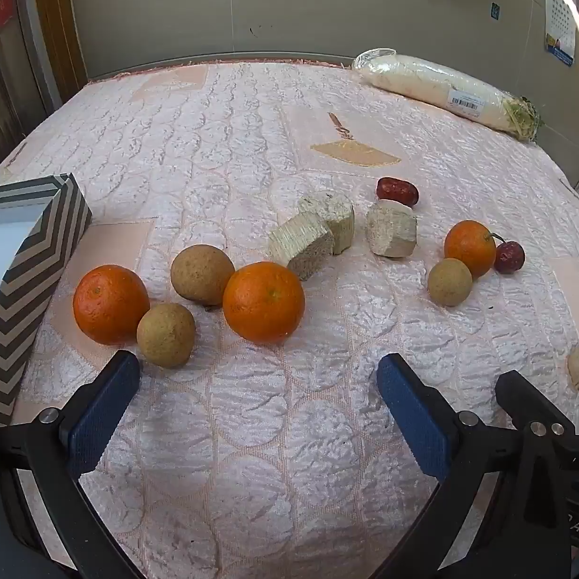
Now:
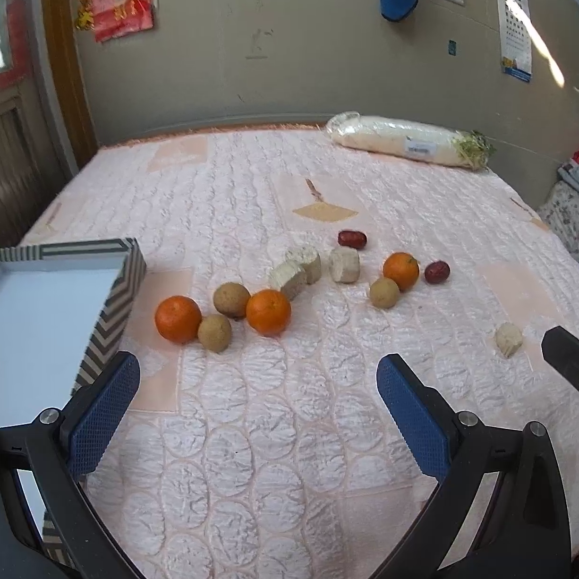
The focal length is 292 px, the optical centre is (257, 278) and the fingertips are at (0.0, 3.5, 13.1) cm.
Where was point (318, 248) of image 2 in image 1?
[350, 199]
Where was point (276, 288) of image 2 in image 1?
[282, 261]
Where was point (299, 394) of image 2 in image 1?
[306, 459]
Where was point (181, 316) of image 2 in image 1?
[109, 303]
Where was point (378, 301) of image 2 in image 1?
[443, 296]
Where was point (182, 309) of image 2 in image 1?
[112, 292]
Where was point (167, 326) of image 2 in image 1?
[87, 316]
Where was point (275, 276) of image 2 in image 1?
[281, 239]
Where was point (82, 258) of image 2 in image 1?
[15, 206]
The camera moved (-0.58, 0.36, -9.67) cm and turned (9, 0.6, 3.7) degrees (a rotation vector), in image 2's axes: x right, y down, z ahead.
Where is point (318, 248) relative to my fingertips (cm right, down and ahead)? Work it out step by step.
Match in image 1: (350, 199)
Lens distortion: too large to triangulate
Estimated depth ≈ 27.8 cm
Right of the camera = (x - centre x) · depth / focal length = (318 - 257) · 27.8 / 292 = 5.8 cm
Down from the camera = (y - centre y) · depth / focal length = (248 - 278) · 27.8 / 292 = -2.9 cm
From the fingertips = (right, down, depth) - fingertips = (5.8, -2.9, 27.8) - (0.0, 3.5, 13.1) = (5.8, -6.4, 14.7) cm
Between the fingers? no
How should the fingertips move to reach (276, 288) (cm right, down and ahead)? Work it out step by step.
Match in image 1: (282, 261)
Lens distortion: small
Corrected for the turn = (282, 261) rotated by (-9, -0.6, -3.7) degrees = (279, 305)
Disparity in y = 305 - 288 = 17 px
Pixels from centre = 305 - 278 = 27 px
Depth = (focal length · move down - pixels from centre · move ahead) / disparity = (292 · 0.36 - 27 · (-9.67)) / 17 = (105.12 - (-261.09)) / 17 = 366.21 / 17 = 21.5 cm
Right of the camera = (x - centre x) · depth / focal length = (276 - 257) · 21.5 / 292 = 1.4 cm
Down from the camera = (y - centre y) · depth / focal length = (288 - 278) · 21.5 / 292 = 0.7 cm
From the fingertips = (right, down, depth) - fingertips = (1.4, 0.7, 21.5) - (0.0, 3.5, 13.1) = (1.4, -2.8, 8.4) cm
Between the fingers? no
